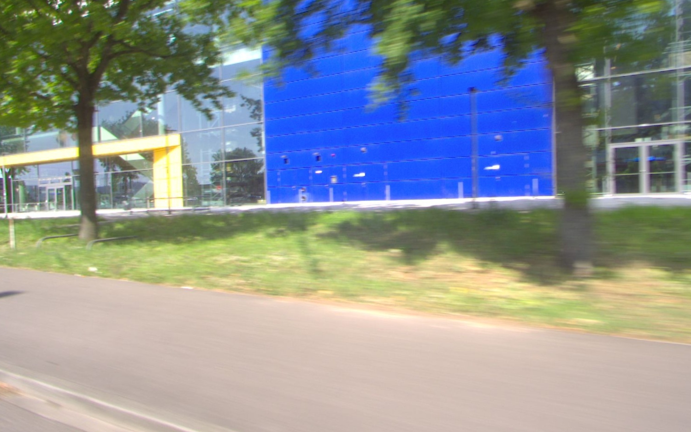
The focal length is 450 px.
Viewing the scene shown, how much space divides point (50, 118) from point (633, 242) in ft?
46.8

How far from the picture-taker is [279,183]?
2854 cm

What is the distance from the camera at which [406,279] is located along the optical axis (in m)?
7.03

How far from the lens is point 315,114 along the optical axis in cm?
2710

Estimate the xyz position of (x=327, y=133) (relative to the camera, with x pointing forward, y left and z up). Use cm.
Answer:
(2681, 111, 475)

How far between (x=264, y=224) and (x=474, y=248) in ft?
22.1

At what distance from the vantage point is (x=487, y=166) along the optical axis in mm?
22788

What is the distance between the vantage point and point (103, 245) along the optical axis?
12.0 meters

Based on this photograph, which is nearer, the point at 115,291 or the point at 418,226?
the point at 115,291

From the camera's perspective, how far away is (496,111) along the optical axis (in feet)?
73.7

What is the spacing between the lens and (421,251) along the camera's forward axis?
30.0ft

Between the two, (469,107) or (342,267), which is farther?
(469,107)

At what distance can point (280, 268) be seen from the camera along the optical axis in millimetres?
8131

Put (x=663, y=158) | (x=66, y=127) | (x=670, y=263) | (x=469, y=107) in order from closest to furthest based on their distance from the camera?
1. (x=670, y=263)
2. (x=66, y=127)
3. (x=663, y=158)
4. (x=469, y=107)

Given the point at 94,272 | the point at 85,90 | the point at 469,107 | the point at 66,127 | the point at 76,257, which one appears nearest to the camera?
the point at 94,272

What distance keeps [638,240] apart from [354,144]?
1871 centimetres

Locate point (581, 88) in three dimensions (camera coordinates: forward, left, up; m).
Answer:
(6.58, -3.44, 1.79)

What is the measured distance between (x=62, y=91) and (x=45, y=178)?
3439 centimetres

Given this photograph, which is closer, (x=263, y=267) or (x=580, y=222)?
(x=580, y=222)

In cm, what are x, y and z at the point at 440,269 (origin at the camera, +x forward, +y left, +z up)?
(752, -158, -85)

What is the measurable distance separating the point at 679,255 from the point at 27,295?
10.2 m

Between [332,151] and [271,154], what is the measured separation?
14.6 ft

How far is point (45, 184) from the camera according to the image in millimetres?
41576
